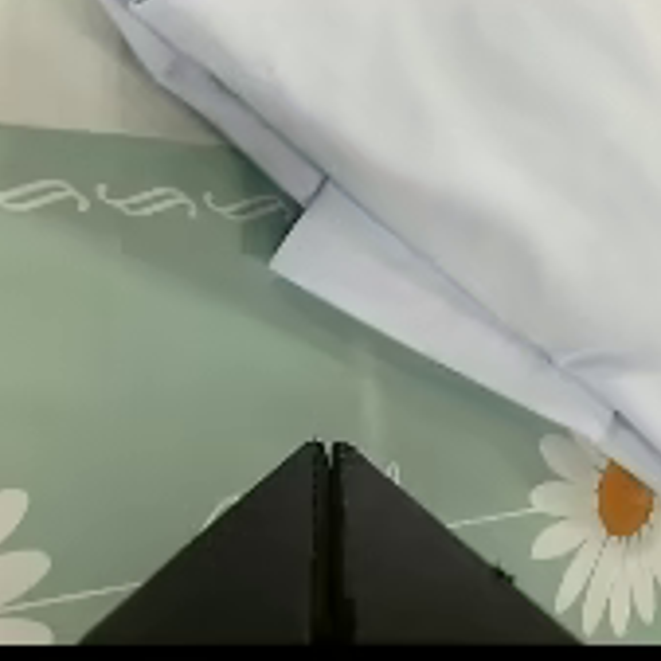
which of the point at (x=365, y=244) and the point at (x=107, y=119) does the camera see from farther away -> The point at (x=365, y=244).
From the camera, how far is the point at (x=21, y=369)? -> Roughly 0.256 metres.
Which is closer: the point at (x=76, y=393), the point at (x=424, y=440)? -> The point at (x=76, y=393).
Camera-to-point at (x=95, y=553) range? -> Roughly 0.269 metres.
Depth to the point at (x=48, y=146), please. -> Roughly 0.257 metres.
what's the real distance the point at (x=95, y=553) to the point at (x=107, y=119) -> Roughly 0.124 metres.
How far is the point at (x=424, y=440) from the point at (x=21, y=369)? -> Roughly 0.144 metres.
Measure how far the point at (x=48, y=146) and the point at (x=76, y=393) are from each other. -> Roughly 0.068 metres.
